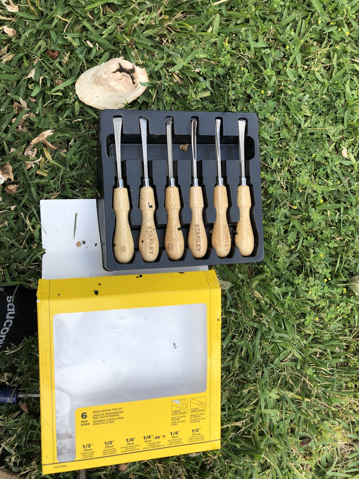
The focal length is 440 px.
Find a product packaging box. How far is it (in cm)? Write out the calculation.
Pixel: (129, 367)
Edges: (58, 471), (195, 271)
Size in pixels = √((195 - 58)² + (471 - 271)²) = 242 px
Real size ≈ 25.4 cm
Depth = focal length × real size / size in pixels = 440 × 25.4 / 242 = 46.2 cm
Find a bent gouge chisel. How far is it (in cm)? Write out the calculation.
Pixel: (120, 205)
Edges: (117, 116), (123, 261)
Size in pixels = √((123 - 117)² + (261 - 116)²) = 145 px
Real size ≈ 16.0 cm
Depth = focal length × real size / size in pixels = 440 × 16.0 / 145 = 48.6 cm
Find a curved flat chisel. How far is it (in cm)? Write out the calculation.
Pixel: (243, 202)
Edges: (241, 119), (245, 255)
Size in pixels = √((245 - 241)² + (255 - 119)²) = 136 px
Real size ≈ 15.9 cm
Depth = focal length × real size / size in pixels = 440 × 15.9 / 136 = 51.4 cm
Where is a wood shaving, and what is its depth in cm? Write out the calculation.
Pixel: (111, 83)
Edges: (76, 92), (147, 76)
Size in pixels = √((147 - 76)² + (92 - 76)²) = 73 px
Real size ≈ 8.8 cm
Depth = focal length × real size / size in pixels = 440 × 8.8 / 73 = 53.0 cm
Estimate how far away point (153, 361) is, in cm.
46.5
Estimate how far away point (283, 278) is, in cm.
58.3
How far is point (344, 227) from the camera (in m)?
0.600
